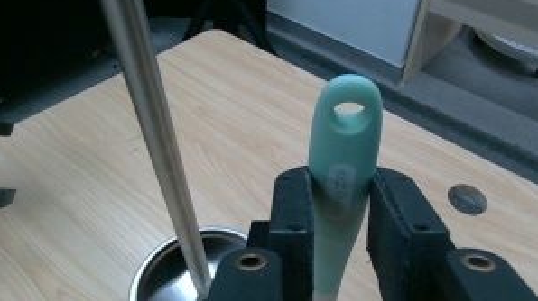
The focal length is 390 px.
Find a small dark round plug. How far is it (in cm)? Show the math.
Location: (466, 199)
Edges: (448, 200), (486, 200)
Size in the image = 486 - 448 = 38 px
Actual size ≈ 4.9 cm
Depth = focal length × actual size / size in the image = 390 × 4.9 / 38 = 50.3 cm
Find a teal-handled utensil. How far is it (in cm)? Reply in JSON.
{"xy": [343, 128], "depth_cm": 9.4}
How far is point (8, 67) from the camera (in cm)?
141.6
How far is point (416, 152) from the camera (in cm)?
54.8
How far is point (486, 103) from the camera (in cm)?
161.3
